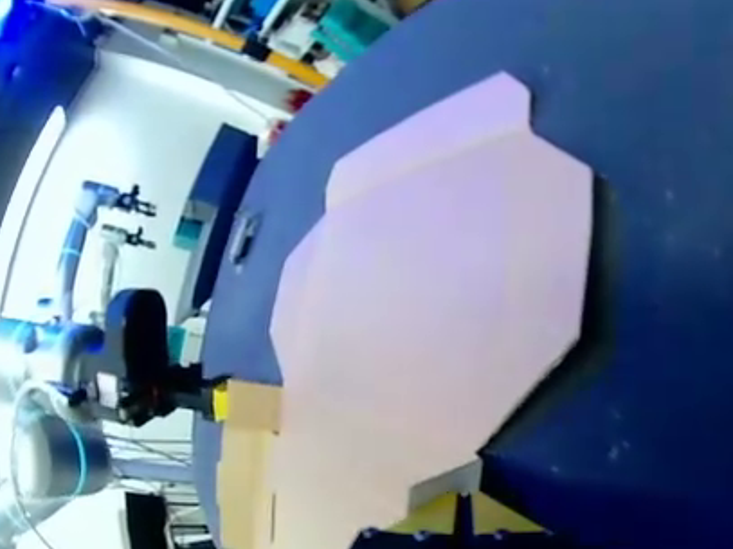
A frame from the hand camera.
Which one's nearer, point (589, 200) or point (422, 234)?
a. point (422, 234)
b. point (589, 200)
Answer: b
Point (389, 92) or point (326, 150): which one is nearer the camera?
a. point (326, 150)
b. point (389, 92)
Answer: b
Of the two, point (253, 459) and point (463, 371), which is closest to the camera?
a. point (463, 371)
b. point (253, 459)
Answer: a
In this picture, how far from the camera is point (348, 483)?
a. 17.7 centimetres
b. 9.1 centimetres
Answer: a
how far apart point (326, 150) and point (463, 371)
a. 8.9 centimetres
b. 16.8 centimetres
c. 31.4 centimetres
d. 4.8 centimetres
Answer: c
